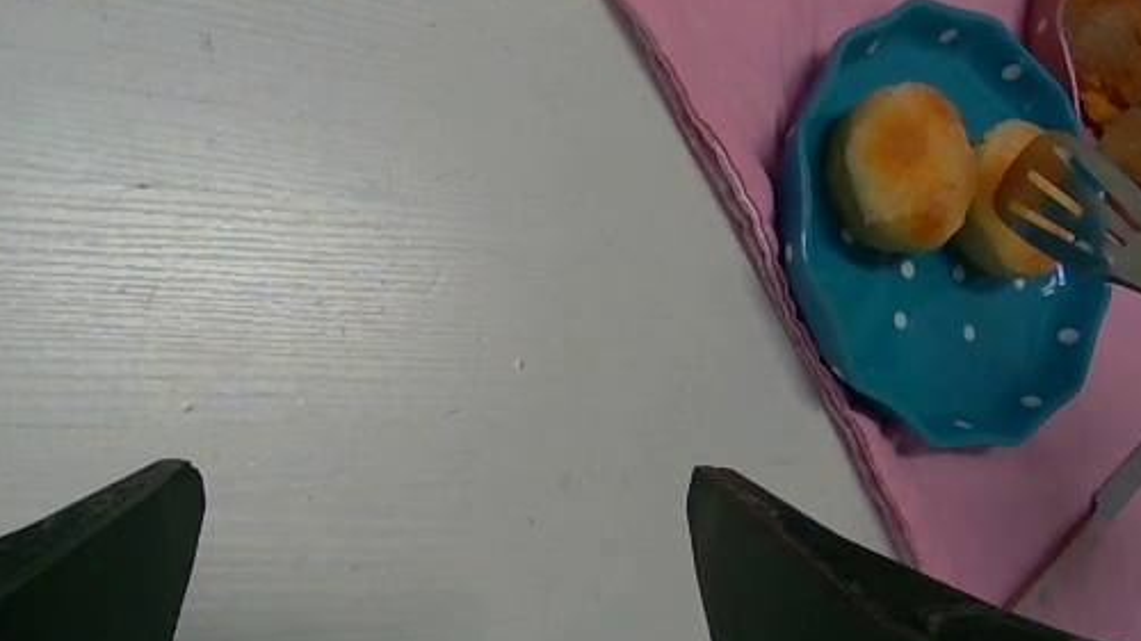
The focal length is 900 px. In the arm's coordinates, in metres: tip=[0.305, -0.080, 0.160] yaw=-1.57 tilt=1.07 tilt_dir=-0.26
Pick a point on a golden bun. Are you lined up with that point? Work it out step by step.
Golden bun: at (897, 156)
Spot straight below the gripper: (257, 488)
Error right in the image ~ 0.230 m
Error up in the image ~ 0.130 m
Image right, in the arm's axes = (cos(yaw), sin(yaw)) = (cos(-1.57), sin(-1.57)) = (0.001, -1.000)
Image up, in the arm's axes = (-sin(yaw), cos(yaw)) = (1.000, 0.001)
Move = error right * image right + error up * image up = 0.230 * (0.001, -1.000) + 0.130 * (1.000, 0.001) = (0.130, -0.230) m
Goal = tip + move = (0.305, -0.080) + (0.130, -0.230) = (0.435, -0.310) m
Distance to move = sqrt(0.130**2 + (-0.230)**2) = 0.264 m
Lined up (within 0.02 m)? 0.264 >= 0.02, so no
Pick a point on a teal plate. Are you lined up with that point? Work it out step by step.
Teal plate: at (964, 352)
Spot straight below the gripper: (257, 488)
Error right in the image ~ 0.310 m
Error up in the image ~ 0.064 m
Image right, in the arm's axes = (cos(yaw), sin(yaw)) = (cos(-1.57), sin(-1.57)) = (0.001, -1.000)
Image up, in the arm's axes = (-sin(yaw), cos(yaw)) = (1.000, 0.001)
Move = error right * image right + error up * image up = 0.310 * (0.001, -1.000) + 0.064 * (1.000, 0.001) = (0.064, -0.310) m
Goal = tip + move = (0.305, -0.080) + (0.064, -0.310) = (0.369, -0.390) m
Distance to move = sqrt(0.064**2 + (-0.310)**2) = 0.317 m
Lined up (within 0.02 m)? 0.317 >= 0.02, so no
